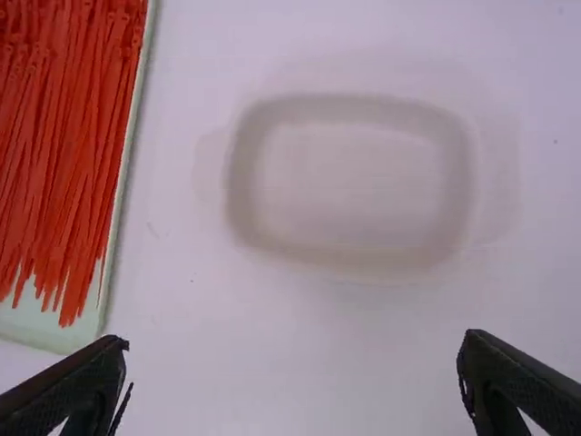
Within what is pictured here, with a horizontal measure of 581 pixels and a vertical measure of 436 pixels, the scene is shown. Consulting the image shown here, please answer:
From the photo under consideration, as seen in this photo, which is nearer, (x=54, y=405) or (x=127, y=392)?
(x=54, y=405)

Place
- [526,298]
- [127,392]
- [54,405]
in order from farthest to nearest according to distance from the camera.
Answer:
[127,392]
[526,298]
[54,405]

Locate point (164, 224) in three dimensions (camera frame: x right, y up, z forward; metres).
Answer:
(-0.117, -0.002, 0.327)

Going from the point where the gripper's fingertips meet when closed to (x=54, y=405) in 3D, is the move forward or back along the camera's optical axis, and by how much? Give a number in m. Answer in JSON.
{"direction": "back", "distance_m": 0.027}

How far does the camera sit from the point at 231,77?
0.32 m

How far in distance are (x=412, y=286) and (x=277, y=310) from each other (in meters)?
0.12

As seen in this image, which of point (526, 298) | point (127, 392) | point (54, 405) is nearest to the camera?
point (54, 405)

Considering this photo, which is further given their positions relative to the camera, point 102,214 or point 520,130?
point 102,214

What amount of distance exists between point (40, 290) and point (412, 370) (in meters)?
0.35

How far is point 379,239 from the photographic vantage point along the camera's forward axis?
29.5 cm

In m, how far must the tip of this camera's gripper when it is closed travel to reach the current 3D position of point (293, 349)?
0.22

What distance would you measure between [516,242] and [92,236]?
0.37 meters

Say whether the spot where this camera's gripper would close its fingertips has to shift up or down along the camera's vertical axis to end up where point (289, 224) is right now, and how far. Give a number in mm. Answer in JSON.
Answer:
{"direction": "up", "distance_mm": 33}

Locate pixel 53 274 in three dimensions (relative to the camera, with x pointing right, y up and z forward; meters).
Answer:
(-0.229, -0.050, 0.339)

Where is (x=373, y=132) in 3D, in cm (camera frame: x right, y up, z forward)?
(6.9, 7.6, 30.0)

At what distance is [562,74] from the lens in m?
0.28

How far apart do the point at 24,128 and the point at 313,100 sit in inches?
11.17

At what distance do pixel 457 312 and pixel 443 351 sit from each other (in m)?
0.03

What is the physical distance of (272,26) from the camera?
32.1cm

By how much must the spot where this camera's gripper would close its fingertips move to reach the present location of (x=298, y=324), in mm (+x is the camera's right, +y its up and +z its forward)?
(5, -52, 209)

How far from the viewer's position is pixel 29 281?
1.130ft

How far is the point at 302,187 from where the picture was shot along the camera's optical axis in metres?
0.31

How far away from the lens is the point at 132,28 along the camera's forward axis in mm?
329

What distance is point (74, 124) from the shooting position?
0.34m

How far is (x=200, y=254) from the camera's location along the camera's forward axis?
1.051 feet

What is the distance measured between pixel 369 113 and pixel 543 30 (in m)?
0.15
